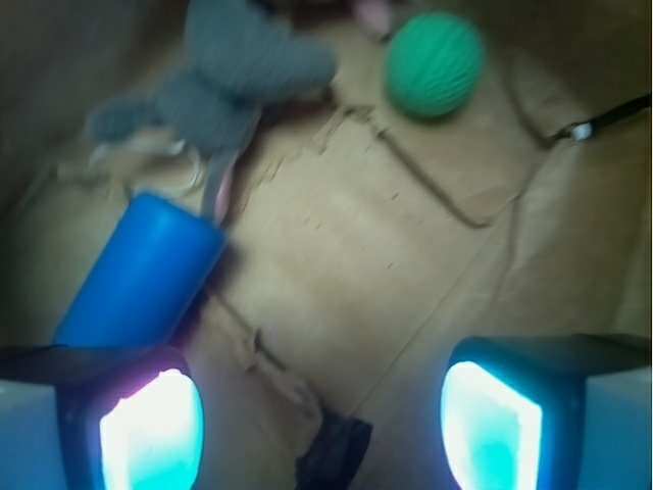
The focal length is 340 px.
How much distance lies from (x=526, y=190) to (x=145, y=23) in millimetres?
192

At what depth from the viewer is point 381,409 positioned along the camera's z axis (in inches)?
5.65

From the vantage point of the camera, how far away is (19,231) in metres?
0.148

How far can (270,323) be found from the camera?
0.485 feet

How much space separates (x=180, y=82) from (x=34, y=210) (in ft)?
0.314

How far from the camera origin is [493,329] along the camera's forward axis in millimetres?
145

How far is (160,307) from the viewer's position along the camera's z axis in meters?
0.124

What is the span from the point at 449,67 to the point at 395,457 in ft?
0.540

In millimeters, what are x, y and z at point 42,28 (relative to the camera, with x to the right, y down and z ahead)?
(-102, -84, 114)

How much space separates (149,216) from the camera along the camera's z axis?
11.9cm

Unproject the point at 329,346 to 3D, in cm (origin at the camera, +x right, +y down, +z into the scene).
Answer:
(0.8, 4.3, 14.7)

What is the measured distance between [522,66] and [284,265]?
5.85 inches

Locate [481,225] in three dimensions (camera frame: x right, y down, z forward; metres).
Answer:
(0.080, -0.011, 0.156)

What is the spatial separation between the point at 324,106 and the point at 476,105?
0.076 metres

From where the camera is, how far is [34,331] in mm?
141

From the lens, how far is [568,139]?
147mm

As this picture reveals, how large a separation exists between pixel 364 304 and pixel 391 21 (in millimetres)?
139

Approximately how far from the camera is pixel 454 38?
13.0cm
